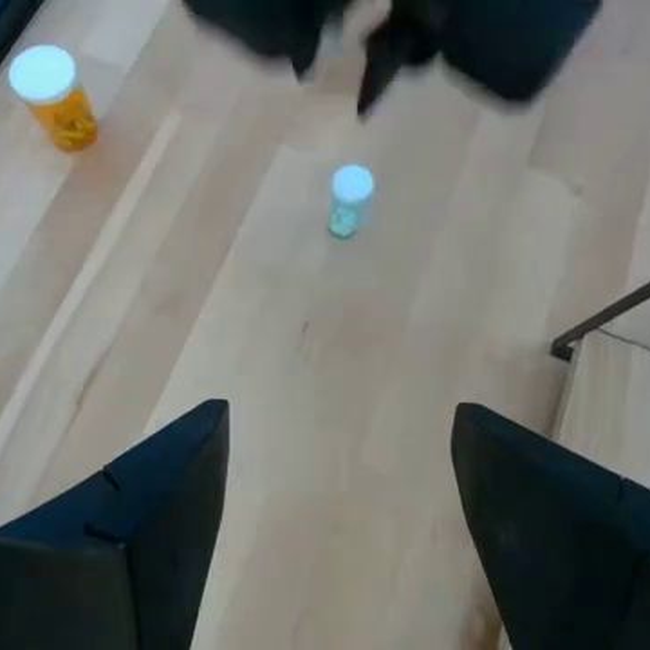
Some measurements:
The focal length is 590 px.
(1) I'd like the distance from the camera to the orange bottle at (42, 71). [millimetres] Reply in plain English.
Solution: From the lens, the orange bottle at (42, 71) is about 400 mm away.
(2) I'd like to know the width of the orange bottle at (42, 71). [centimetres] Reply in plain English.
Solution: The real-world width of the orange bottle at (42, 71) is close to 3.9 cm.
